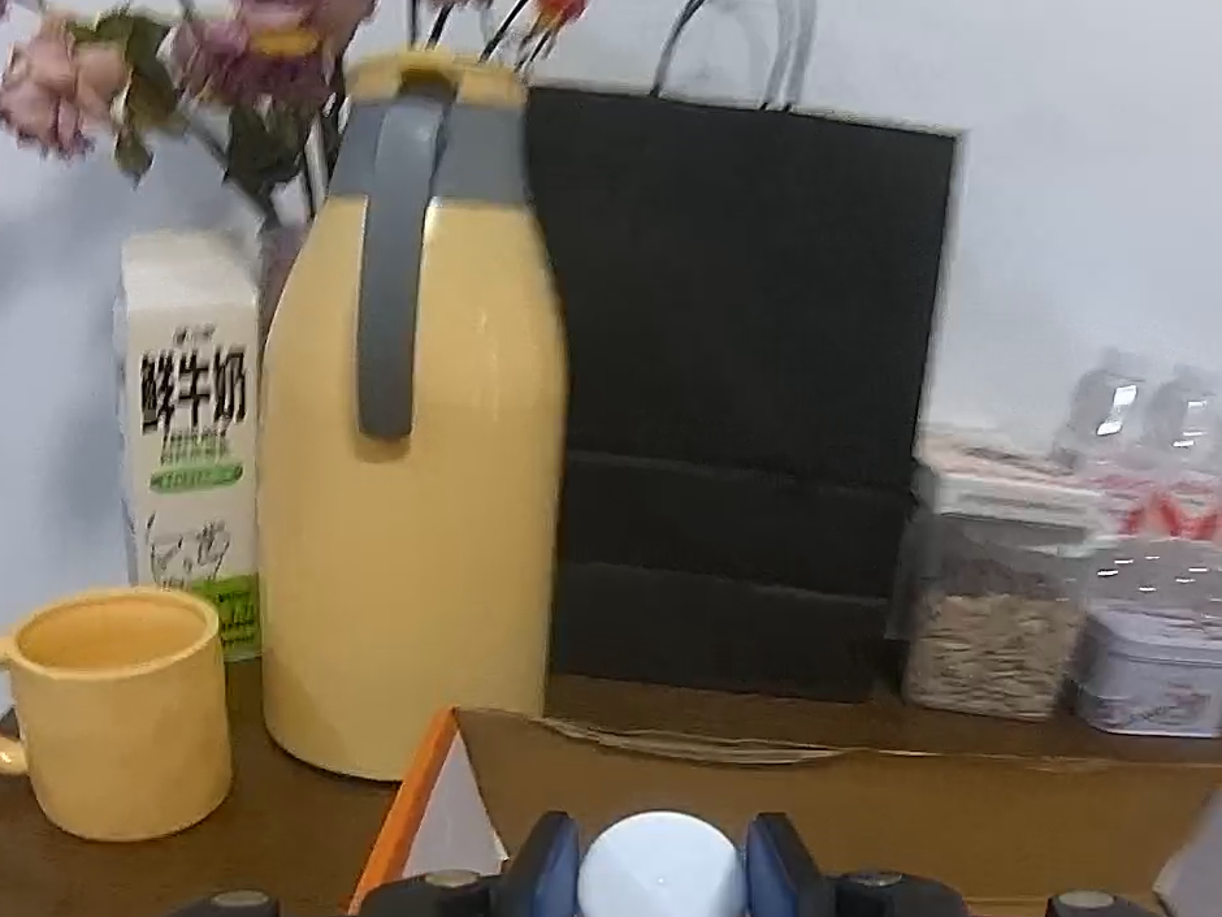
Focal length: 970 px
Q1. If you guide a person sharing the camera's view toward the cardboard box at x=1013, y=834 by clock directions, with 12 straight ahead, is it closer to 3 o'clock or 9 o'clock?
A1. 3 o'clock

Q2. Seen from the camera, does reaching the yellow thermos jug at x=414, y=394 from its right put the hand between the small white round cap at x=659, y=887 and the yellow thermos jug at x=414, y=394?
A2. yes

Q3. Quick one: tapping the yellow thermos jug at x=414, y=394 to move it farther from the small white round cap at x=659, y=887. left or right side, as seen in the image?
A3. right

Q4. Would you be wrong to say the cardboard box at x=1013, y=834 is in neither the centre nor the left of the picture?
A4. no

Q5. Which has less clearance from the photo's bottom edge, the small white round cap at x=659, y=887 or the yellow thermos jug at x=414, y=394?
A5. the small white round cap

